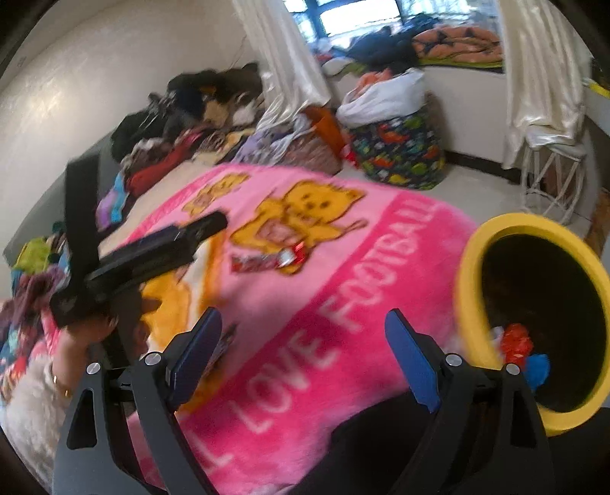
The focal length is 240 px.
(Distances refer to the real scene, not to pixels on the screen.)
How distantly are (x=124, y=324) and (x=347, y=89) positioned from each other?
1.81 metres

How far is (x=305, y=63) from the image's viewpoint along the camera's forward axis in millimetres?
1266

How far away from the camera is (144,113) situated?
1327 mm

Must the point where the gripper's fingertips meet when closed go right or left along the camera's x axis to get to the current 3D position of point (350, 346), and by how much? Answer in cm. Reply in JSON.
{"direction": "right", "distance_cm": 4.5}

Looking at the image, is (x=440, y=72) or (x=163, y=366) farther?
(x=440, y=72)

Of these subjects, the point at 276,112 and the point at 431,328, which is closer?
the point at 431,328

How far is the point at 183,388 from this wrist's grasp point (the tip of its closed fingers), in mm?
79

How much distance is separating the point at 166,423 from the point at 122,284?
10.3 cm

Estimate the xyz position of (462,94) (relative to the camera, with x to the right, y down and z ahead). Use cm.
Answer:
(86.4, -84.5, 83.8)

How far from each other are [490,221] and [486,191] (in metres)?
1.12

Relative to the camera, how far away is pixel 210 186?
0.69 m

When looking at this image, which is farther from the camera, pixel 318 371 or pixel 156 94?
pixel 156 94

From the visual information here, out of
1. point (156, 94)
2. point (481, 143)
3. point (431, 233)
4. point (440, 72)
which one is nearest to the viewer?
point (431, 233)

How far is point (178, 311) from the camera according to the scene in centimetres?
29.6

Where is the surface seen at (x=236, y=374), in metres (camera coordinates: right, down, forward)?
(-0.071, 0.134, 0.217)

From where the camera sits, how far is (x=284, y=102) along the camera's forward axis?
1.46m

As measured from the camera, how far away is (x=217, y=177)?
73.6 cm

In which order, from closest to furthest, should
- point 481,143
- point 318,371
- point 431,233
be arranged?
1. point 318,371
2. point 431,233
3. point 481,143

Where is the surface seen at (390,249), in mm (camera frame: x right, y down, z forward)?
(110, 0, 284)

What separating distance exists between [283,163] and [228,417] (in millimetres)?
1312

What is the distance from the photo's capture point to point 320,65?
132.4 centimetres

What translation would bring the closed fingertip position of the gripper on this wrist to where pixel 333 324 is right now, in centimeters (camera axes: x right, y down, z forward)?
(3.0, 4.3, 10.5)

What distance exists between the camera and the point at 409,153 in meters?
0.98

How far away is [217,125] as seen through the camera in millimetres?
1442

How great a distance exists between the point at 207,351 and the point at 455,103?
149.5cm

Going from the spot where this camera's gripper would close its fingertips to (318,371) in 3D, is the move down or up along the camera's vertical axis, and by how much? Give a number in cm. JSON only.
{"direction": "down", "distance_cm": 8.0}

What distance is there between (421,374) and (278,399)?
0.17 metres
